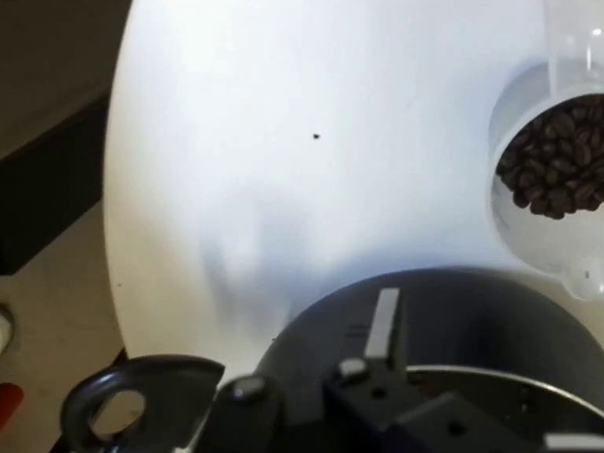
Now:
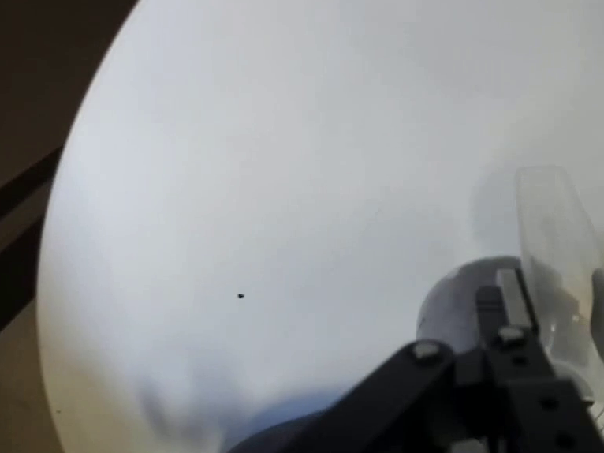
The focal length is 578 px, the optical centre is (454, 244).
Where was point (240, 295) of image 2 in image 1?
[315, 135]
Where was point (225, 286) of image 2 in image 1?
[300, 123]
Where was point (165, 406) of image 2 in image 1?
[229, 273]
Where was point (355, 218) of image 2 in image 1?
[440, 37]
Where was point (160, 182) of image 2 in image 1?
out of view
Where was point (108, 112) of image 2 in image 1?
out of view
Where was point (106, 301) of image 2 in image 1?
[176, 141]
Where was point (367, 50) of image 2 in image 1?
out of view
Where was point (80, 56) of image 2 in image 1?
[106, 19]
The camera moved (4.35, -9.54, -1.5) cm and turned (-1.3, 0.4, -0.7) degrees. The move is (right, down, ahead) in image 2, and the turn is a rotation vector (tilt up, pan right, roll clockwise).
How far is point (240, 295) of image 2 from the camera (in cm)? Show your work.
Match in image 1: (315, 135)
Lens distortion: small
Corrected for the turn = (315, 135) rotated by (1.3, -0.4, 0.7) degrees = (312, 119)
Disparity in y = 119 − 295 = -176 px
Pixels from centre = 119 − 244 = -125 px
Depth = (focal length × move down − pixels from centre × move ahead) ÷ disparity = (578 × (-9.54) − (-125) × (-1.5)) ÷ (-176) = (-5514.12 − 187.5) ÷ (-176) = -5701.62 ÷ (-176) = 32.4 cm
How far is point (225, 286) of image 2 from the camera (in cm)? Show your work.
Match in image 1: (300, 123)
Lens distortion: small
Corrected for the turn = (300, 123) rotated by (1.3, -0.4, 0.7) degrees = (296, 107)
Disparity in y = 107 − 286 = -179 px
Pixels from centre = 107 − 244 = -137 px
Depth = (focal length × move down − pixels from centre × move ahead) ÷ disparity = (578 × (-9.54) − (-137) × (-1.5)) ÷ (-179) = (-5514.12 − 205.5) ÷ (-179) = -5719.62 ÷ (-179) = 32.0 cm
